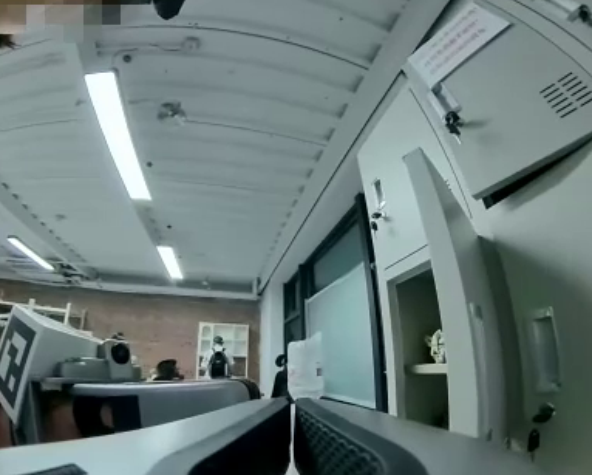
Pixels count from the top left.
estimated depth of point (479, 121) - 30.8 centimeters
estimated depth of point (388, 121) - 65.0 centimeters
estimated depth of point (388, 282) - 55.7 centimeters
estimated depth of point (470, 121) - 32.4 centimeters
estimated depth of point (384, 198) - 63.4 centimeters
